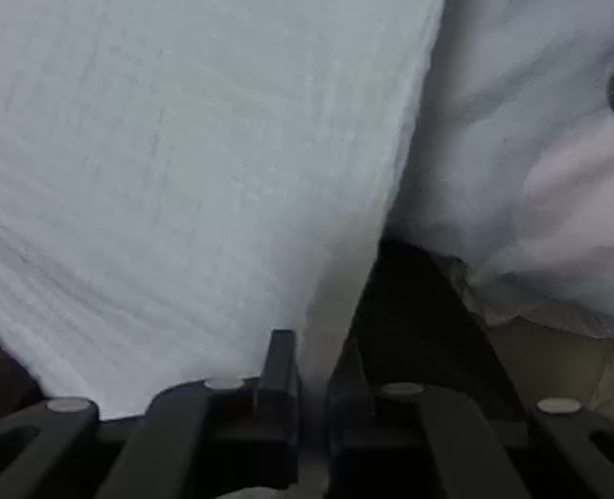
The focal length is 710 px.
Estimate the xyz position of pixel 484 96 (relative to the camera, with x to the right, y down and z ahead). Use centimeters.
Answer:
(5.8, -5.0, 22.6)

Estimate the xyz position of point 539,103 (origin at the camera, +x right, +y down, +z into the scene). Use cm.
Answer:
(7.7, -4.7, 22.4)

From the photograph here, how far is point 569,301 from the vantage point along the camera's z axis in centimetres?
24.8

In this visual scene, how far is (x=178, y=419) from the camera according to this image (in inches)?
3.45

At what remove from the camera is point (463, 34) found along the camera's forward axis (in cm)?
22.1

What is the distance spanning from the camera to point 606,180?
22.6 centimetres

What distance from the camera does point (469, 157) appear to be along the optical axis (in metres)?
0.234

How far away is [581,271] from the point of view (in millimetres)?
241

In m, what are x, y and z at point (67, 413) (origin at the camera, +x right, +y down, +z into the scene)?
(-0.031, 0.022, 0.087)

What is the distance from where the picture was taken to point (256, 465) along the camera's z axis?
0.304 ft

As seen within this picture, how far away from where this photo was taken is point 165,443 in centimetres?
8.0

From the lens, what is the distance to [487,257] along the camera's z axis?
9.72 inches

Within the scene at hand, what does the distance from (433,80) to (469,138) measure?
2.3cm
